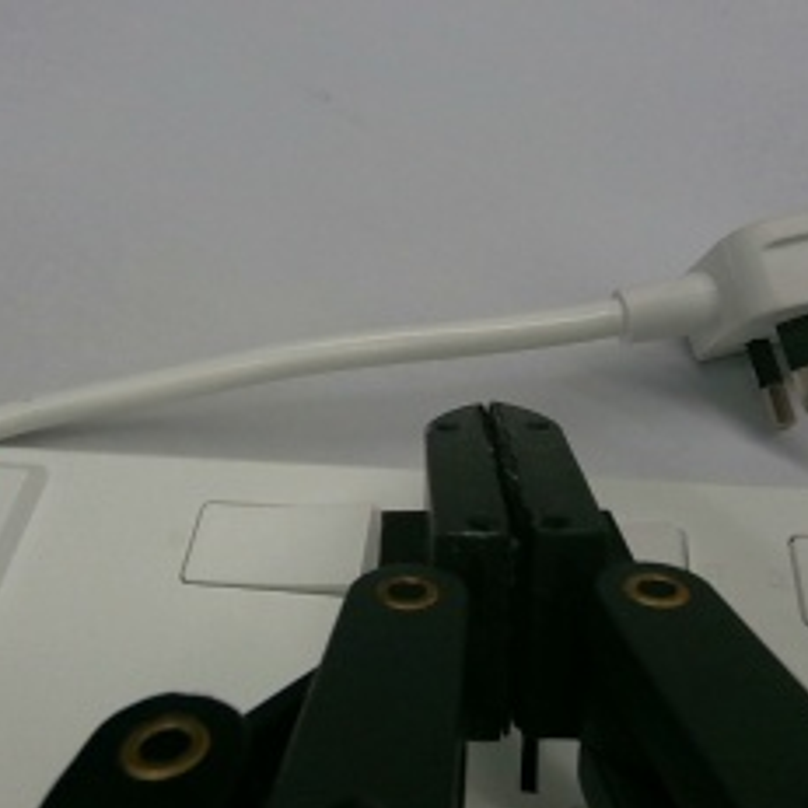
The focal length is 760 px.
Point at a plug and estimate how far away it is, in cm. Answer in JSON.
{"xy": [792, 281], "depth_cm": 12.7}
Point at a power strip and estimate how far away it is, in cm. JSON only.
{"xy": [50, 585], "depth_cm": 11.3}
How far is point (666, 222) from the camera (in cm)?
18.2
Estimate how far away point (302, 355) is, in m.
0.142
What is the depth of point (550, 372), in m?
0.159
